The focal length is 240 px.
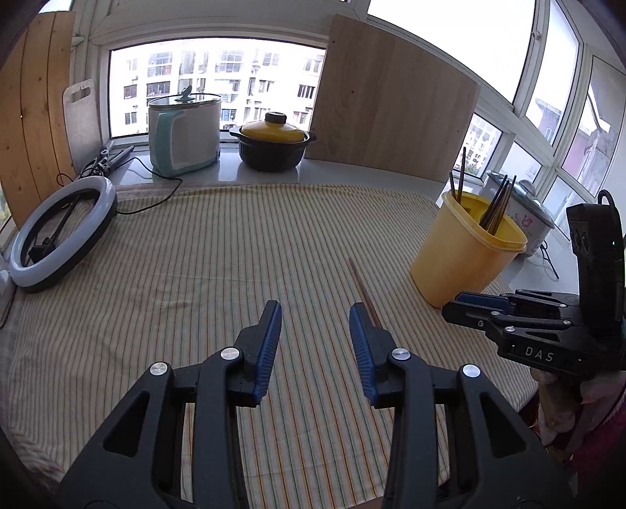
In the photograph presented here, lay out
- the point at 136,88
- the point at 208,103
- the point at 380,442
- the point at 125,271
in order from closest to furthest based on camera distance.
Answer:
the point at 380,442
the point at 125,271
the point at 208,103
the point at 136,88

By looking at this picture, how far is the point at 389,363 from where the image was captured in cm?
7.1

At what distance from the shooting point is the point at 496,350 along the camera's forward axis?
0.264m

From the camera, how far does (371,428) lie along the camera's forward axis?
176 millimetres

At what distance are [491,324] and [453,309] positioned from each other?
1.56 inches

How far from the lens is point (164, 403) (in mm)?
49

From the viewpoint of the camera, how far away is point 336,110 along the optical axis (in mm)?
541

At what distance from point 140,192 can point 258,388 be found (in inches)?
17.66

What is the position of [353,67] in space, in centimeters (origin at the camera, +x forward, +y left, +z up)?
(47.0, -9.9, 44.4)

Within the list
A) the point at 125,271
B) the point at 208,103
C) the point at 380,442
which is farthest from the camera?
the point at 208,103

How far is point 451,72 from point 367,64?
296 millimetres

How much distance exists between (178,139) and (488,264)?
52.9 centimetres

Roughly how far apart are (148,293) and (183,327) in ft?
0.208

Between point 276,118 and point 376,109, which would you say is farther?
point 376,109

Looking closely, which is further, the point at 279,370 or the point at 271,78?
the point at 271,78

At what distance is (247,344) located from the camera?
0.082 metres

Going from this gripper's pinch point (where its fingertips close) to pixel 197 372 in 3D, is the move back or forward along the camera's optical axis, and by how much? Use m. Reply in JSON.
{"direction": "back", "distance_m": 0.064}

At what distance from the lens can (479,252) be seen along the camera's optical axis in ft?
0.749

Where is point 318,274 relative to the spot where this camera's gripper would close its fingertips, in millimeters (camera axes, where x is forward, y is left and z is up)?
(183, -6, -1)

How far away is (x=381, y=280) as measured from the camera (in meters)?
0.328

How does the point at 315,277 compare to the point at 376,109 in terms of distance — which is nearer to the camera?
the point at 315,277

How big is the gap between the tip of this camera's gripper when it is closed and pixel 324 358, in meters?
0.126

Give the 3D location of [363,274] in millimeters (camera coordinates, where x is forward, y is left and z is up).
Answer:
(330, -69, -38)

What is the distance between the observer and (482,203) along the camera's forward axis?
313mm

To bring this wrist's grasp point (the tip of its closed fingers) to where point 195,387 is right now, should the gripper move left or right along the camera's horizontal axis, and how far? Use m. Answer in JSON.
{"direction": "left", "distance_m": 0.038}

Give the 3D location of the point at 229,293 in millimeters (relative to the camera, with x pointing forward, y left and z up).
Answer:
(260, 96, -52)

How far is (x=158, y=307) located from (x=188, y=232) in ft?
0.425
